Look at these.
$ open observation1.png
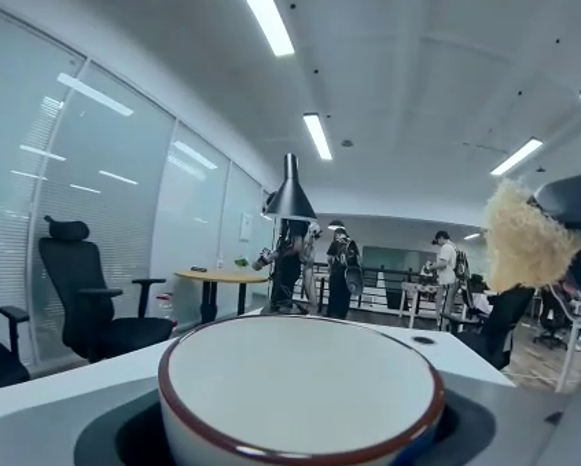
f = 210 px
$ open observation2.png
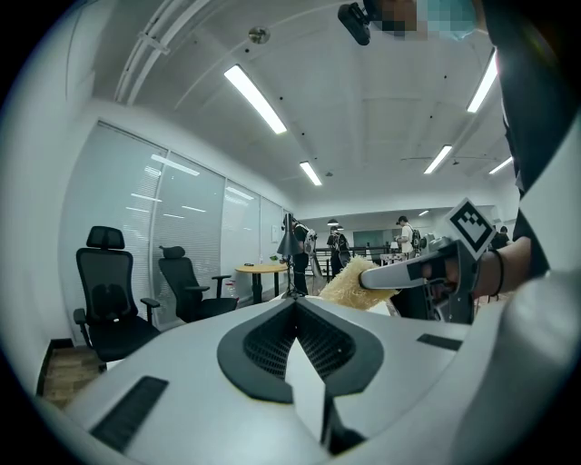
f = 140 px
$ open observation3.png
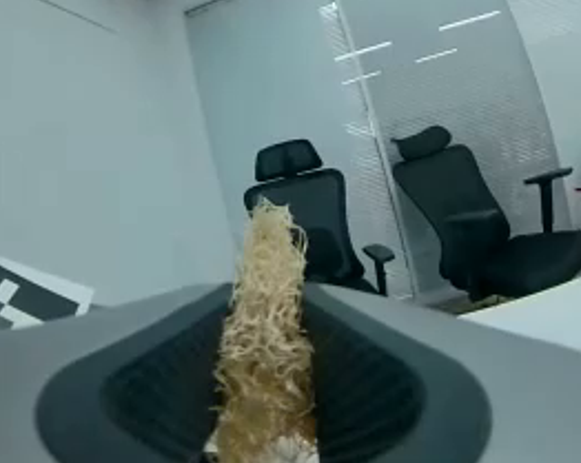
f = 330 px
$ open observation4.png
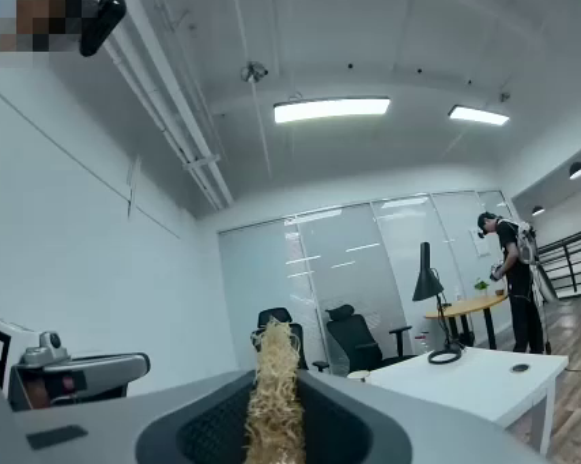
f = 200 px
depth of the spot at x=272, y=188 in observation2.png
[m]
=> 3.87 meters.
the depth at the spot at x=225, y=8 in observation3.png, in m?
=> Depth: 1.98 meters.
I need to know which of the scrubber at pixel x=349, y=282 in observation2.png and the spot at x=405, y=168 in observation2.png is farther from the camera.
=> The spot at x=405, y=168 in observation2.png, I'd say.
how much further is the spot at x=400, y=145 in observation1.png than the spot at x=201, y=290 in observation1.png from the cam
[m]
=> My estimate is 1.61 meters.
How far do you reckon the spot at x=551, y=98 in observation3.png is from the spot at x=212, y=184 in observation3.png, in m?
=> Around 2.32 meters, point to point.
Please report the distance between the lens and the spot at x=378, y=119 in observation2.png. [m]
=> Somewhere near 2.21 meters.
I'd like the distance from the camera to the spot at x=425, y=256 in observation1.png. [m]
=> It's roughly 4.83 meters from the lens.
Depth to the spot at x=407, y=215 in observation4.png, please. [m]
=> Its depth is about 2.85 meters.
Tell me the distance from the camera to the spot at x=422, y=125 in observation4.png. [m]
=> I'd say 3.21 meters.
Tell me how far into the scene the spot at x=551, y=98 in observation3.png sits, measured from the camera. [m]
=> Approximately 1.69 meters.
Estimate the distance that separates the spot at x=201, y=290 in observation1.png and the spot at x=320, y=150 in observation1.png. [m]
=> Just about 2.88 meters.
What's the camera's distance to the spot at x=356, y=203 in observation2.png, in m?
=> Maybe 4.47 meters.
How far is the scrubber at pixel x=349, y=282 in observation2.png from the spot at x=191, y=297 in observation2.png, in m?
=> 1.34 meters or so.
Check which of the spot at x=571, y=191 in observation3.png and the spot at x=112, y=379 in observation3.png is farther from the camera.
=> The spot at x=571, y=191 in observation3.png, by depth.
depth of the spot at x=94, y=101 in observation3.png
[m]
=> Somewhere near 1.53 meters.
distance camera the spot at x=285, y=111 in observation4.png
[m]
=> About 1.92 meters from the camera.
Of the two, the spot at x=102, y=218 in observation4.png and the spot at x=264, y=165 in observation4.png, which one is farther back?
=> The spot at x=264, y=165 in observation4.png, it's more distant.
